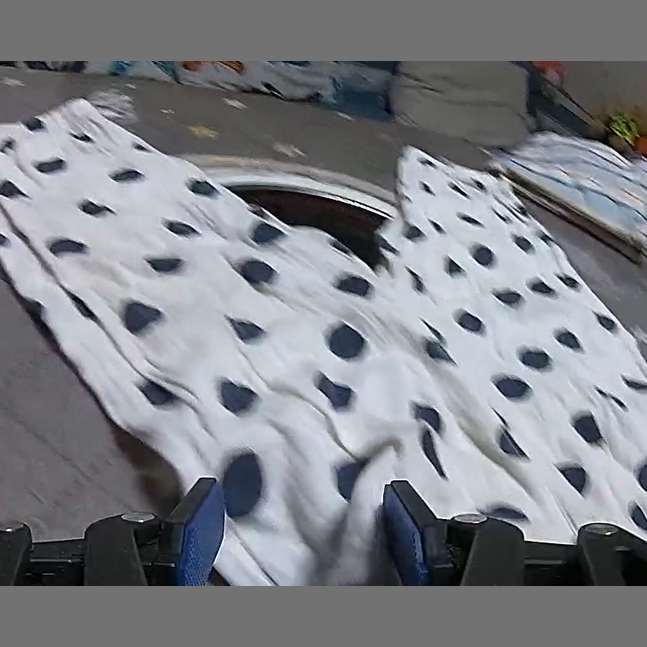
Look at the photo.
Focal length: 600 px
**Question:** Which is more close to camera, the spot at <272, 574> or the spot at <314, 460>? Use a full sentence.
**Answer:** In the comparison between the spot at <272, 574> and the spot at <314, 460>, the closer to the camera is the spot at <272, 574>.

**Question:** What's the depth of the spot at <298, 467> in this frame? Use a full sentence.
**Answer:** The depth of the spot at <298, 467> is 20.1 centimeters.

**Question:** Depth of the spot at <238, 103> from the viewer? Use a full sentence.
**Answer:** The camera is separated from the spot at <238, 103> by 56.6 centimeters.

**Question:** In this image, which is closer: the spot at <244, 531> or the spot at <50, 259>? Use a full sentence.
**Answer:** In the depth comparison of the spot at <244, 531> and the spot at <50, 259>, the closer one is the spot at <244, 531>.

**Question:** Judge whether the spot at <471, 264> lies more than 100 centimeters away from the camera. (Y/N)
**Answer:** N.

